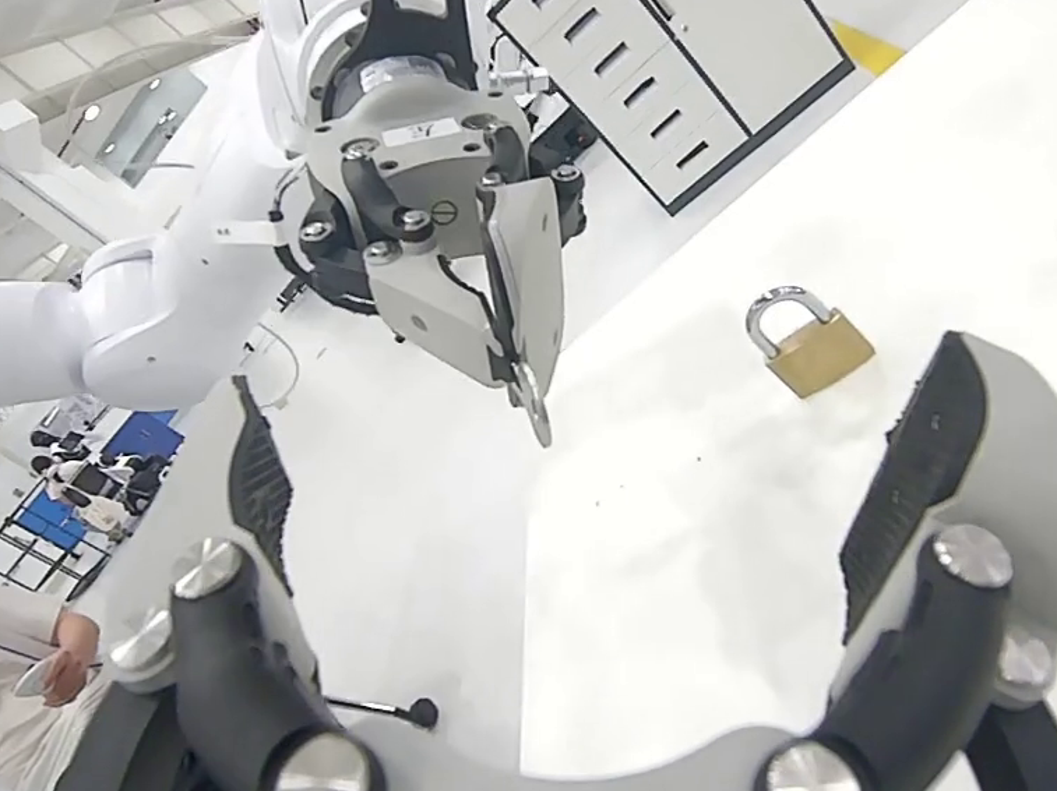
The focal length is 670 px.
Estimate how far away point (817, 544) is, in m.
0.290
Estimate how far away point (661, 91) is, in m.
2.148
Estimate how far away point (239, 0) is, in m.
6.276
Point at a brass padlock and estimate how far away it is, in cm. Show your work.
Pixel: (821, 353)
Edges: (769, 364), (833, 313)
Size in the image = sqrt((833 - 769)**2 + (364 - 313)**2) = 82 px
True size ~ 4.0 cm
Distance from the camera = focal length * true size / size in the image = 670 * 4.0 / 82 = 32.7 cm
